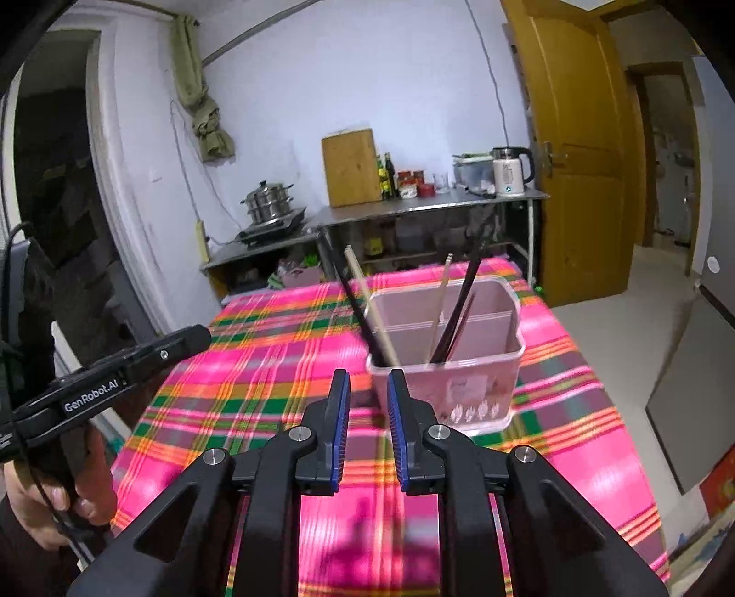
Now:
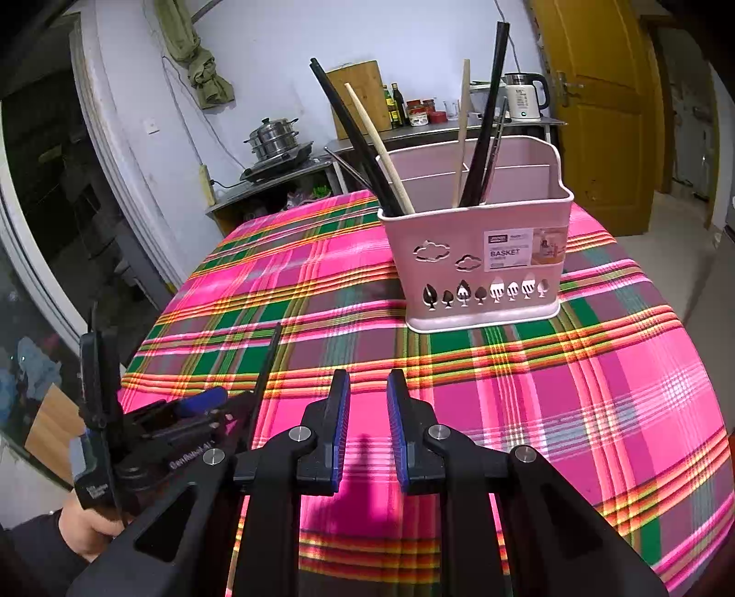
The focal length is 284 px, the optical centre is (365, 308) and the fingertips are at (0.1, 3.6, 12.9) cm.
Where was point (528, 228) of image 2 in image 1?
[483, 375]
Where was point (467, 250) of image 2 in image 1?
[434, 391]
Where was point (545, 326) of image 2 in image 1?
[495, 437]
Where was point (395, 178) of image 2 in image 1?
[380, 327]
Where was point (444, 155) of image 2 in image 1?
[425, 297]
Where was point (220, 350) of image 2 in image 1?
[227, 435]
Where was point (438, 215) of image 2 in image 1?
[412, 371]
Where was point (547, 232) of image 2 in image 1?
[499, 376]
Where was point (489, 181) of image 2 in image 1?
[459, 335]
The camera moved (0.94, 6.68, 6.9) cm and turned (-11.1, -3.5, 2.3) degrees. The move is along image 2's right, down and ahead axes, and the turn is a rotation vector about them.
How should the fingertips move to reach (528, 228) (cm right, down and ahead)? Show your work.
Same point in image 1: (483, 375)
Lens distortion: too large to triangulate
Depth by eye ≈ 16.8 cm
Right of the camera ≈ 11.3 cm
Down from the camera ≈ -5.6 cm
From the fingertips = (right, down, depth) − fingertips = (11.3, -5.6, 16.8) − (0.1, 3.6, 12.9) = (11.2, -9.2, 3.9) cm
Is that point where the fingertips would close? no
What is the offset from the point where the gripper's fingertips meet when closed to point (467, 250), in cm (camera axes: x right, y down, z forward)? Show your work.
Same point in image 1: (434, 391)
Lens distortion: too large to triangulate
Depth by eye ≈ 19.0 cm
Right of the camera ≈ 7.2 cm
Down from the camera ≈ -4.2 cm
From the fingertips = (right, down, depth) − fingertips = (7.2, -4.2, 19.0) − (0.1, 3.6, 12.9) = (7.1, -7.8, 6.1) cm
Is that point where the fingertips would close? no
